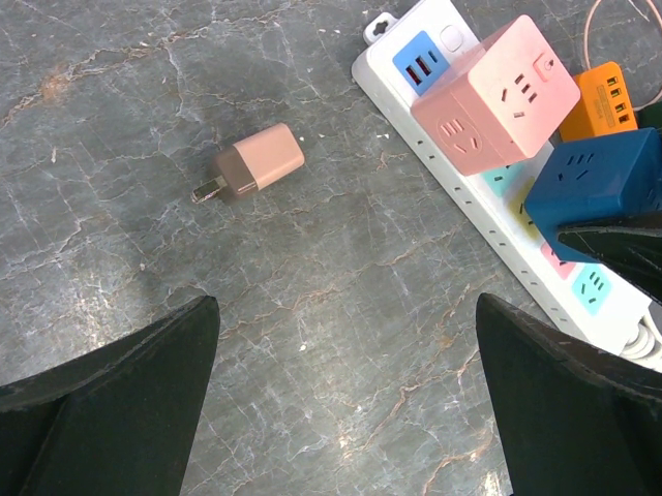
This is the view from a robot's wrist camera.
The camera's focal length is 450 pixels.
Relative to the jaws, the side-to-side position of the white power strip seen at (595, 307) is 19.0 cm right.
The distance from the camera to the orange USB charger seen at (601, 116) is 34.4 cm.
Compared with the fingertips, the small tan charger seen at (263, 157) sits off to the side by 4.3 cm left.
In the pointing direction, the distance still to close between the jaws and the small pink charger seen at (491, 111) is 12.2 cm.
In the gripper's forward direction, the gap from the tips to the white power strip seen at (595, 307) measures 10.1 cm.
Counting only the direction the gripper points, the small tan charger seen at (263, 157) is ahead of the jaw tips by 10.5 cm.
The horizontal offset in the image from the tool tip to the small pink charger seen at (491, 111) is 7.6 cm right.
